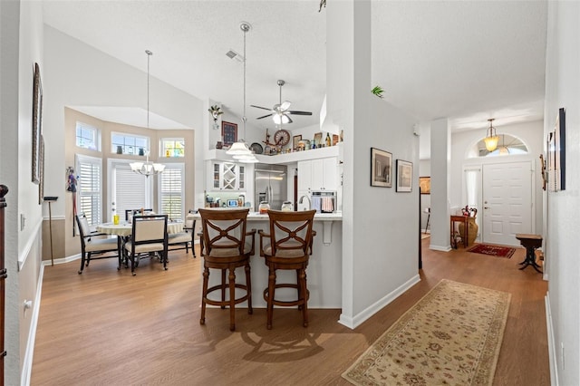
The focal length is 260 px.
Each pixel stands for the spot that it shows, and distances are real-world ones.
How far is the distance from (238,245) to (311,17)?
9.80 feet

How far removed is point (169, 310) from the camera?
9.24ft

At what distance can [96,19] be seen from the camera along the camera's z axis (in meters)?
4.04

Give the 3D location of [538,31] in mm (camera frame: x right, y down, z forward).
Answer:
(2907, -1890, 3027)

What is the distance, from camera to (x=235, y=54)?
4.21 meters

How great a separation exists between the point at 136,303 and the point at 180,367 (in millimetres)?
1458

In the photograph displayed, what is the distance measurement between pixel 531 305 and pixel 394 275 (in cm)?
149

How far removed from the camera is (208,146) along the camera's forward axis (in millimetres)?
6277

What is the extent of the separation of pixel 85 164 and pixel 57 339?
4.12 metres

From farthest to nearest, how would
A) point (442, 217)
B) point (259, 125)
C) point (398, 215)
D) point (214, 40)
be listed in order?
point (259, 125) > point (442, 217) > point (214, 40) > point (398, 215)

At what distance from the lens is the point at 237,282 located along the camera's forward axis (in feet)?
9.52

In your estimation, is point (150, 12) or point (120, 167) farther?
point (120, 167)

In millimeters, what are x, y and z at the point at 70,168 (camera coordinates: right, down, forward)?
(-4122, -467, 4859)

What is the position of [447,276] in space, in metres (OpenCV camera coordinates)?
(2.41, 1.29, 3.98)

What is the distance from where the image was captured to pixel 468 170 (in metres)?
6.91

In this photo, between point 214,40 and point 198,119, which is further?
point 198,119

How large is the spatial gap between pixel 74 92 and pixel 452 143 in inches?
344

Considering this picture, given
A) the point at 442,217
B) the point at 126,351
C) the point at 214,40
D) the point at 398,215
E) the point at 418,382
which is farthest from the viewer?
the point at 442,217

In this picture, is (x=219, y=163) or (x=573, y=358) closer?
(x=573, y=358)

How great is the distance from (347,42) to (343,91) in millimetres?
465

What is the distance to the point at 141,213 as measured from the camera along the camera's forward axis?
4.85 m

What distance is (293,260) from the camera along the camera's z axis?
2.39 m

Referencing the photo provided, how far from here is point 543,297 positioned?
3158 mm
